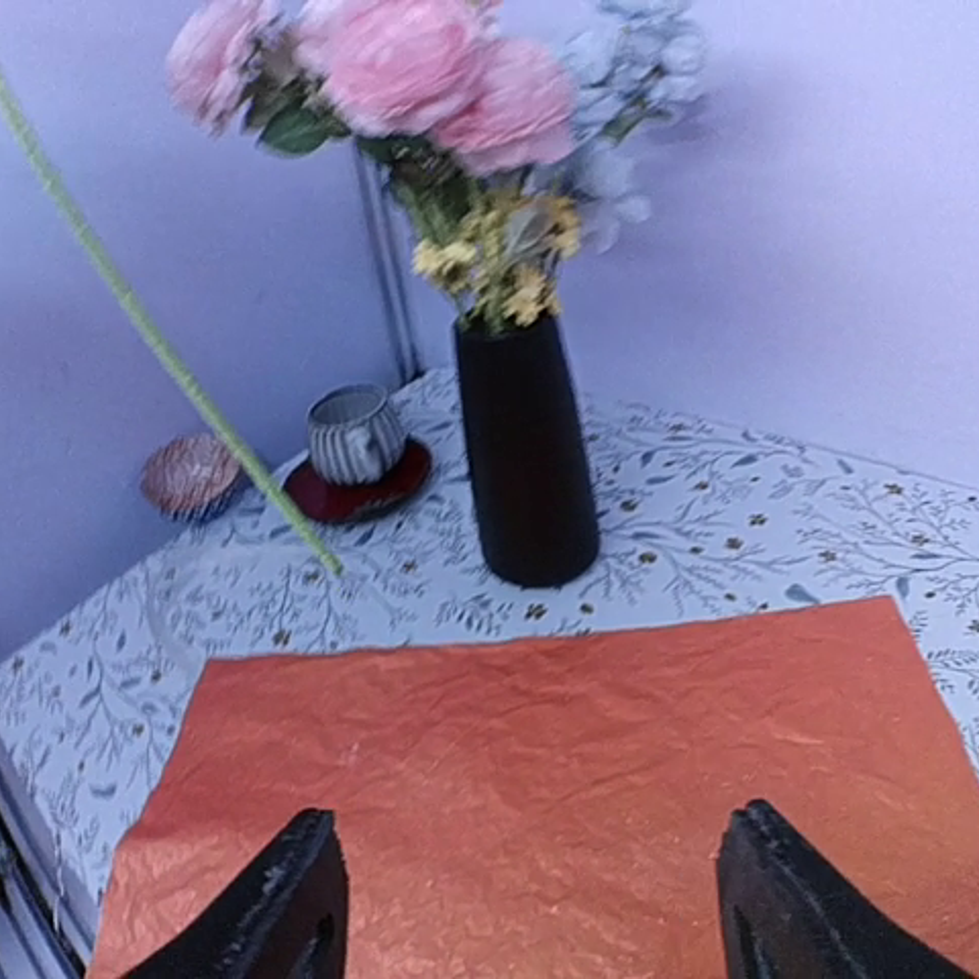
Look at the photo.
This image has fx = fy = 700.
Carrying the tall black vase at (x=535, y=510) to the white mug at (x=353, y=427) means a horizontal move to the left in the frame.
Moving the red saucer at (x=323, y=500) over to the tall black vase at (x=535, y=510) requires a horizontal shift in the frame to the right.
In this photo, the way the white mug at (x=353, y=427) must go, left or right, to reach the small patterned bowl at (x=190, y=480) is left.
